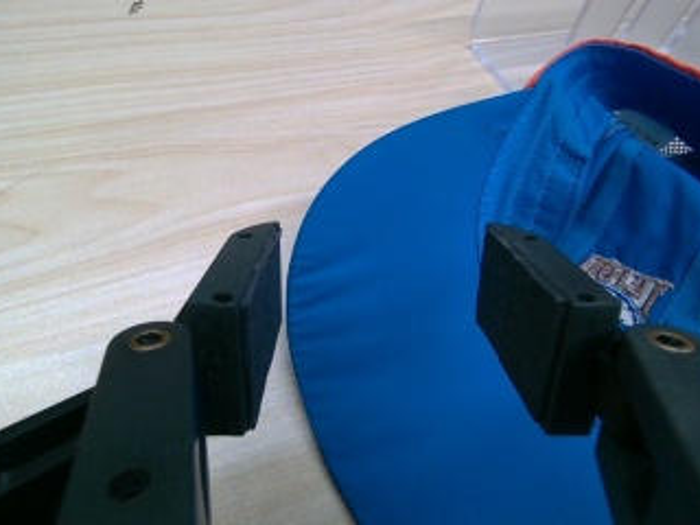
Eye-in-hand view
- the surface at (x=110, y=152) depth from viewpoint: 191 millimeters
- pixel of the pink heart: not in the image
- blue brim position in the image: (x=390, y=362)
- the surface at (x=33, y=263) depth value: 158 millimeters
